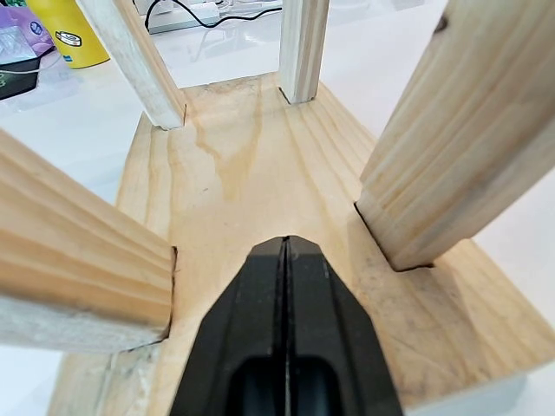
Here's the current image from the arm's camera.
the seat board at (252,165) z-depth: 0.143 m
distance camera to the spot at pixel (137,19): 0.148 m
camera distance difference the spot at pixel (228,171) vs the spot at pixel (106,377): 0.058 m
depth reading for the spot at pixel (395,122): 0.082 m
straight-line distance the spot at pixel (395,122) to the seat board at (252,165): 0.080 m
the spot at pixel (102,251) depth from viewpoint: 0.074 m
